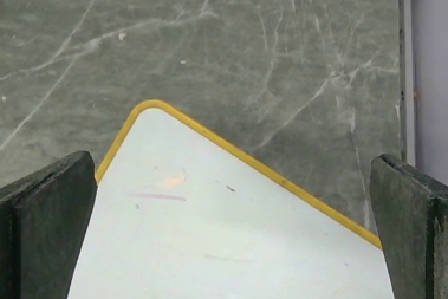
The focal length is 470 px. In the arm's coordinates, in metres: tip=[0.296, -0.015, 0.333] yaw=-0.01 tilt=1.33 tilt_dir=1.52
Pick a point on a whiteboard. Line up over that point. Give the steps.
Whiteboard: at (215, 283)
Where the gripper would land: (194, 255)
Error right in the image ~ 0.017 m
Error up in the image ~ -0.019 m
Image right, in the arm's axes = (cos(yaw), sin(yaw)) = (cos(-0.01), sin(-0.01)) = (1.000, -0.010)
Image up, in the arm's axes = (-sin(yaw), cos(yaw)) = (0.010, 1.000)
Move = error right * image right + error up * image up = 0.017 * (1.000, -0.010) + (-0.019) * (0.010, 1.000) = (0.017, -0.019) m
Target = tip + move = (0.296, -0.015) + (0.017, -0.019) = (0.313, -0.034) m
Length of the move = sqrt(0.017**2 + (-0.019)**2) = 0.025 m
Lined up before the move (within 0.02 m)? 0.025 >= 0.02, so no
